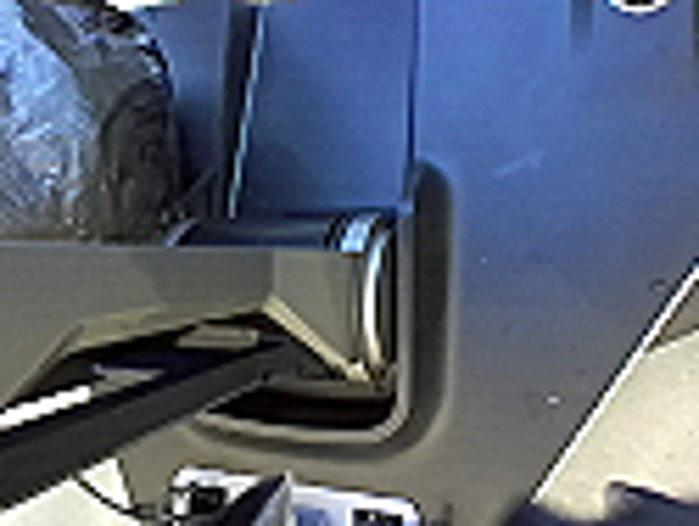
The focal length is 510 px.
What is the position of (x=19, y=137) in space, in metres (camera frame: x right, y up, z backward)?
(-0.187, 0.072, -0.300)

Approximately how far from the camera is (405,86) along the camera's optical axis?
1.495ft

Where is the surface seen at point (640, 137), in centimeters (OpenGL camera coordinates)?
(21.5, 9.3, -35.8)

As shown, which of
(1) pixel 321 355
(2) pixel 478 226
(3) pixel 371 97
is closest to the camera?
(1) pixel 321 355

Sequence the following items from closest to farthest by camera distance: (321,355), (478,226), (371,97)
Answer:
1. (321,355)
2. (478,226)
3. (371,97)

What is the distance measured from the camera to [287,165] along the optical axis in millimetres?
488

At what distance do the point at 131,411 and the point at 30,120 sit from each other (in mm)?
204

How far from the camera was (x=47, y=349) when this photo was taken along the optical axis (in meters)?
0.150

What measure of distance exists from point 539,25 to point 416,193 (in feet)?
0.540

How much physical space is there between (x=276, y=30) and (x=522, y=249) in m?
0.343

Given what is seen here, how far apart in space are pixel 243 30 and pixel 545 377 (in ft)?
1.427

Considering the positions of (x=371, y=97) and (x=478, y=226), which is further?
(x=371, y=97)

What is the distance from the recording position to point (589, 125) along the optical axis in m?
0.370

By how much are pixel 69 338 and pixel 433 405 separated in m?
0.277

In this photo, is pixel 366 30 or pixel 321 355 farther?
pixel 366 30

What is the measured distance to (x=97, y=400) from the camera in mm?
189

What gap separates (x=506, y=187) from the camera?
0.383 m

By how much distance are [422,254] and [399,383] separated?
0.099 meters

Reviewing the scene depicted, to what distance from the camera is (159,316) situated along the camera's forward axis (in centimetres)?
19.0

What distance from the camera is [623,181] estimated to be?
1.176 ft

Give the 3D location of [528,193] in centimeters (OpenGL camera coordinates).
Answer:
(13.7, 5.4, -37.7)

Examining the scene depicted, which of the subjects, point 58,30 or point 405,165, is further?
point 405,165

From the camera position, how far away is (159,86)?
36.2 cm
